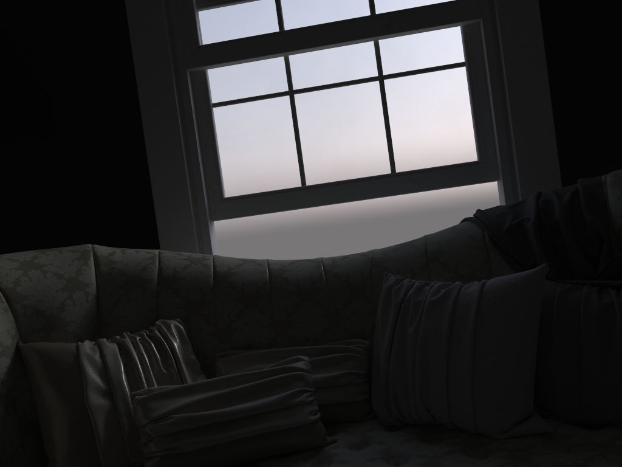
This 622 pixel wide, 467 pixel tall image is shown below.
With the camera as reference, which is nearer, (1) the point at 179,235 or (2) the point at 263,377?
(2) the point at 263,377

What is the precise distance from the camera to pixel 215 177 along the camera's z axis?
2.59m

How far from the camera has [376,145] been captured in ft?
8.32

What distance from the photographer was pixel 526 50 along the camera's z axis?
2348mm

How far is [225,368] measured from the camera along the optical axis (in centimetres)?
181

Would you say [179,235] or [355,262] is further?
[179,235]

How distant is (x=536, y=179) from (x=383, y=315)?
110 centimetres

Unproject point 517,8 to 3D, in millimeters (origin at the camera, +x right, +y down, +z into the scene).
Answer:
(898, -1027, 2345)

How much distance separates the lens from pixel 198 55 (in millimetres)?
2524

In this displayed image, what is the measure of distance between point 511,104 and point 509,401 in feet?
4.69

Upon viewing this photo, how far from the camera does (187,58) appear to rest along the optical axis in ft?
8.30

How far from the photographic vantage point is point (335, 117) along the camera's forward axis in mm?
2551

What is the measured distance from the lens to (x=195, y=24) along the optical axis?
8.28ft

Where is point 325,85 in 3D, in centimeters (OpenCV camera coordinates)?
(7, -75, 254)

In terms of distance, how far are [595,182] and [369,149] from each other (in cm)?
103

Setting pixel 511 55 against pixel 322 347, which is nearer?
pixel 322 347

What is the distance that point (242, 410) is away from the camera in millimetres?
1469

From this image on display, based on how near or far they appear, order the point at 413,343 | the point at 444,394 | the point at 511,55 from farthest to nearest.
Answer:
1. the point at 511,55
2. the point at 413,343
3. the point at 444,394

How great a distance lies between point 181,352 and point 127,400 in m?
0.27

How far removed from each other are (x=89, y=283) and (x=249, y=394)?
767 millimetres

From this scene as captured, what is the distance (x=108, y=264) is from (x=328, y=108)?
124 centimetres

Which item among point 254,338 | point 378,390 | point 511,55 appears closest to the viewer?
point 378,390

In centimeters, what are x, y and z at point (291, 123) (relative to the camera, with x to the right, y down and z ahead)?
(-9, -58, 257)
